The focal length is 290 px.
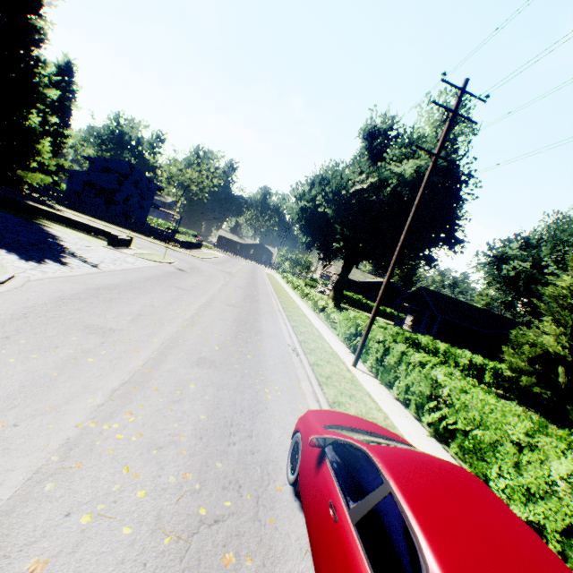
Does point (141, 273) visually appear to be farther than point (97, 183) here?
No

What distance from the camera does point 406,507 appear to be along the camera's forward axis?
2389mm

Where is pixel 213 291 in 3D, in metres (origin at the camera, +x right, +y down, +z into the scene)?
(-4.45, 0.30, 17.47)

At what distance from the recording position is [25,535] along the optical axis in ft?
8.54

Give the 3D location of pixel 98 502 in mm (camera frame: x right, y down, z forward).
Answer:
(-2037, 2348, 3111)

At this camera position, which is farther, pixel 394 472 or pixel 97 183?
pixel 97 183

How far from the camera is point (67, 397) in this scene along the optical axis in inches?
176

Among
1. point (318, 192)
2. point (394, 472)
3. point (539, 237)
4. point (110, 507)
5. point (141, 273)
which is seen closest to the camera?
point (394, 472)

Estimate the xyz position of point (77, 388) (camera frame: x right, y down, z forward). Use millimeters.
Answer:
(-3472, 1688, 4758)

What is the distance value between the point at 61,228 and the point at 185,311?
15.5m

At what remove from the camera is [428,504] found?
245 centimetres

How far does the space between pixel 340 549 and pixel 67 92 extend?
7771cm

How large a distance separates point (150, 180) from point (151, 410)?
2158 inches

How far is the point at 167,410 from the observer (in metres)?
5.03

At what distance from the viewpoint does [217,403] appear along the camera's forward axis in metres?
5.80

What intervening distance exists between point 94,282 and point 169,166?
76.0 meters

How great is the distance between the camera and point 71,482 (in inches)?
127

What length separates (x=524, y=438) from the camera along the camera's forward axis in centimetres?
565

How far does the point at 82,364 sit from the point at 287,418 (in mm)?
4208

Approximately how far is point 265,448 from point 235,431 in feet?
2.02

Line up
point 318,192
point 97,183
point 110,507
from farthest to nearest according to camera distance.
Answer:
point 97,183, point 318,192, point 110,507

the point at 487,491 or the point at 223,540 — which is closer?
the point at 487,491

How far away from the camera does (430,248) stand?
127 ft
